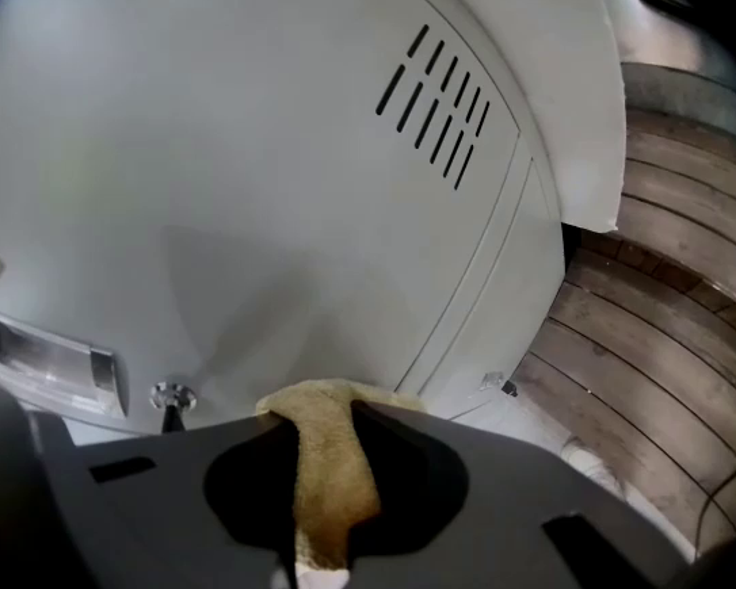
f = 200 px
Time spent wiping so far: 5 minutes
What's the depth of the yellow cloth at (x=327, y=473) in this frame? Answer in a sentence.
The yellow cloth at (x=327, y=473) sits about 0.076 meters away.

Tell me the depth offset from the spot at pixel (x=227, y=191) to the spot at pixel (x=400, y=326). Tell me briefly.
by 0.067 meters

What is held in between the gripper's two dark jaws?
A yellow cloth

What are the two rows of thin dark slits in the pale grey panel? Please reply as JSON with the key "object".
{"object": "ventilation slots"}

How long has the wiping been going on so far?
The wiping has been going on for 5 minutes.

The small metal knob at (x=174, y=400) or the spot at pixel (x=316, y=378), which one's closer? Answer in a sentence.
That's the small metal knob at (x=174, y=400).

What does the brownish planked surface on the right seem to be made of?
It seems to be made of wood.

